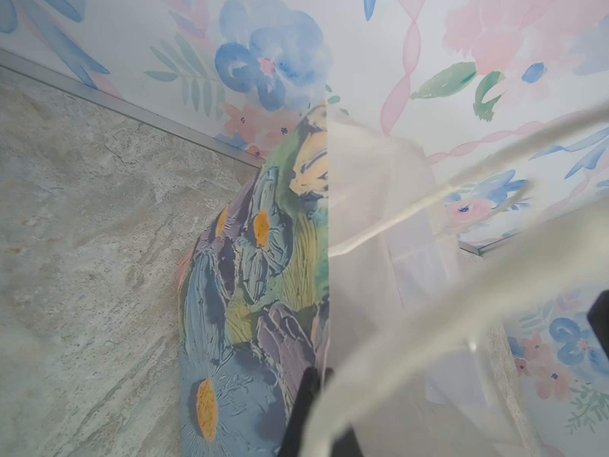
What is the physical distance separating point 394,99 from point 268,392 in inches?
15.92

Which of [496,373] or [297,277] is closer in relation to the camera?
[297,277]

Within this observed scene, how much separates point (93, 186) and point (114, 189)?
2.0cm

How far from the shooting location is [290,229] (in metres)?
0.12

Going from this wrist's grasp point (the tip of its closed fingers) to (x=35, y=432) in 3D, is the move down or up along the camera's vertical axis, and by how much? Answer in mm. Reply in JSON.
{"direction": "down", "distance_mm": 106}

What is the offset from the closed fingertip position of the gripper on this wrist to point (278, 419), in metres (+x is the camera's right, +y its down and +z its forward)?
(-0.018, 0.028, 0.023)

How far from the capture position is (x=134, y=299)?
296 mm

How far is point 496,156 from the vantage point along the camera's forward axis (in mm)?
457

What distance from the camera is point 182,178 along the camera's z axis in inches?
14.95

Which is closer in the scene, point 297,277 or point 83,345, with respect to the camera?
point 297,277

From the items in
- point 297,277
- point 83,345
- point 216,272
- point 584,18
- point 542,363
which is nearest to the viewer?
point 297,277

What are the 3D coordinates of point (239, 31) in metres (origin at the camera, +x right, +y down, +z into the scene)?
(-0.078, -0.224, 0.325)

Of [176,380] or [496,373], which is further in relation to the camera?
[496,373]

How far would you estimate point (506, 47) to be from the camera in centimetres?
32.6

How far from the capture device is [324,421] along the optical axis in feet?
0.22

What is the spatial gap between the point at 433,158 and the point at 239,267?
46.8 centimetres

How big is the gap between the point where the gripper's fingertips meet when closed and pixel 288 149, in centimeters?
10.8

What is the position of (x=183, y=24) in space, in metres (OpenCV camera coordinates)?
(-0.142, -0.226, 0.320)

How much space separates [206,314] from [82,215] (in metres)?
0.22

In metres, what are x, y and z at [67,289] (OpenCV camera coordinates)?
(-0.237, 0.057, 0.273)

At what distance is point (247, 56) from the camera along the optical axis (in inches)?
13.66

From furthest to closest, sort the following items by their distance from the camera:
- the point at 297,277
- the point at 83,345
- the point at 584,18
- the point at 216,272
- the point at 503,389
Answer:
the point at 503,389 > the point at 584,18 > the point at 83,345 > the point at 216,272 > the point at 297,277

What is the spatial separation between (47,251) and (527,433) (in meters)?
0.94

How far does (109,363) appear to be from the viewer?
26.4cm

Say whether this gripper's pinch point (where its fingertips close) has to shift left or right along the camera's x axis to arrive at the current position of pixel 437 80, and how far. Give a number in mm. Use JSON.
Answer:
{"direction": "right", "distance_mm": 189}

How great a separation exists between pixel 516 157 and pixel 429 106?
22.6 centimetres

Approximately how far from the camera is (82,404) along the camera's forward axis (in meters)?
0.24
